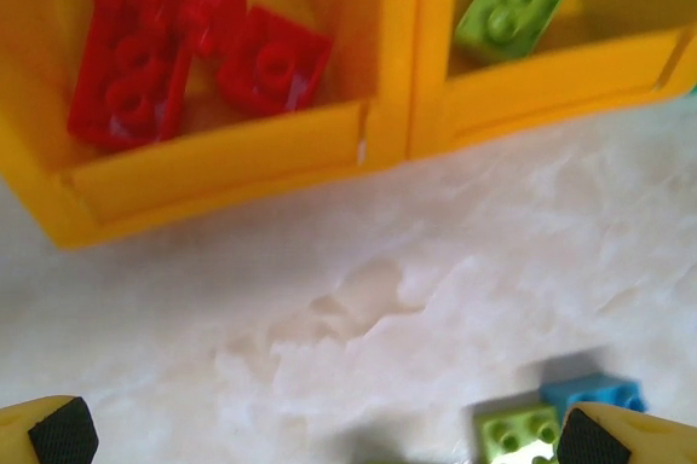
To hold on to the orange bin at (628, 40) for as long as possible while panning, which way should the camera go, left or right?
Right
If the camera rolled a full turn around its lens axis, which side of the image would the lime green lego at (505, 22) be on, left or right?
Right
